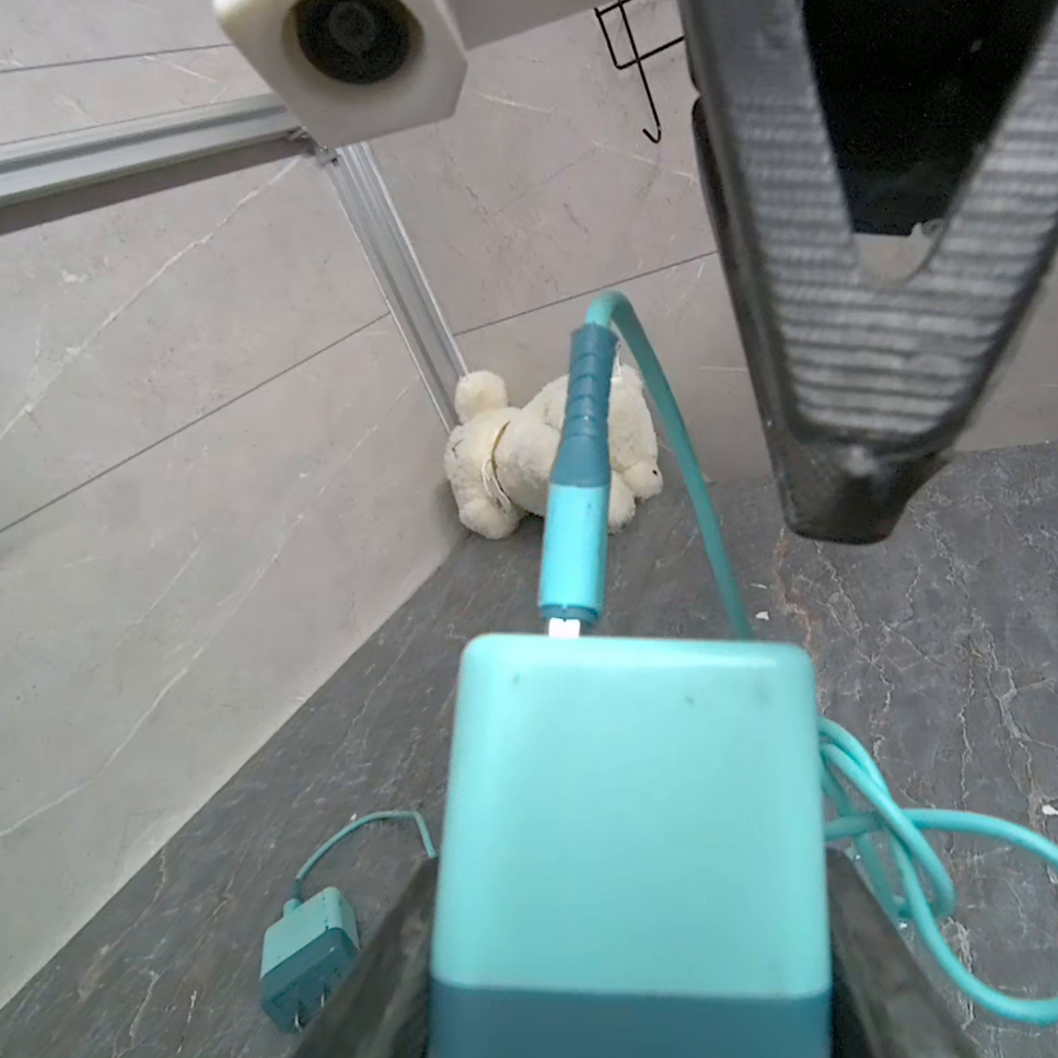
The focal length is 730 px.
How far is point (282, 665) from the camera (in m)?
0.642
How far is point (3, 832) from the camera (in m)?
0.475
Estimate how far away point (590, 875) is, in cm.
7.5
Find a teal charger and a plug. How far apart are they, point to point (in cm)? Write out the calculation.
Teal charger: pixel (631, 954), depth: about 7.3 cm
Plug: pixel (311, 941), depth: about 35.7 cm
Gap in the image plane: about 22.7 cm
Depth gap = 35.7 - 7.3 = 28.4 cm
Distance = sqrt(gap in the image plane^2 + depth gap^2) = sqrt(22.7^2 + 28.4^2) = 36.4 cm
